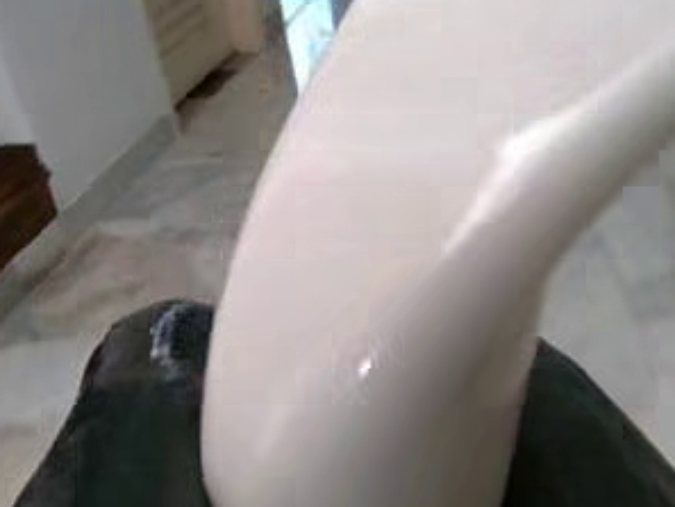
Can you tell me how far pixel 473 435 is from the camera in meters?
0.06

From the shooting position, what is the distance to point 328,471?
0.06m

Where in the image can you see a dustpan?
(451, 278)

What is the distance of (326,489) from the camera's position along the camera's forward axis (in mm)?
57

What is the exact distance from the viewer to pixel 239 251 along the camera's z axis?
0.06m
